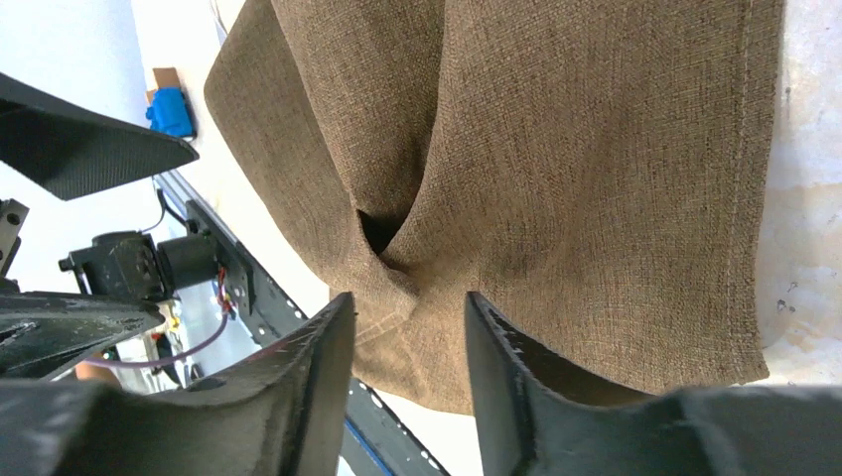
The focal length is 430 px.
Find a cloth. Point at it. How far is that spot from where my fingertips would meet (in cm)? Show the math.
Where the fingertips would meet: at (409, 300), depth ≈ 14.9 cm
Cloth: at (401, 88), depth ≈ 17.0 cm
Ahead = object depth - fingertip depth = 17.0 - 14.9 = 2.1 cm
Right of the fingertips ≈ -0.4 cm
Down from the fingertips ≈ -8.1 cm
Total distance = √(ahead² + right² + down²) = √(2.1² + (-0.4)² + (-8.1)²) = 8.4 cm
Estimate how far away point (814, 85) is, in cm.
11.4
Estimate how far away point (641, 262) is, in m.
0.157
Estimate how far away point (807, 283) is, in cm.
12.6
